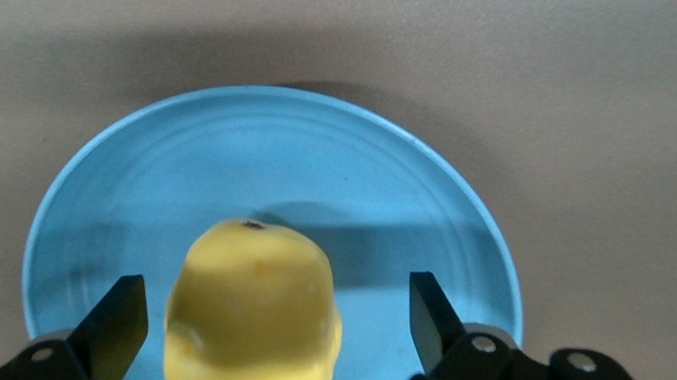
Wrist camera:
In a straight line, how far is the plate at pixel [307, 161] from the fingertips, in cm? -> 4.9
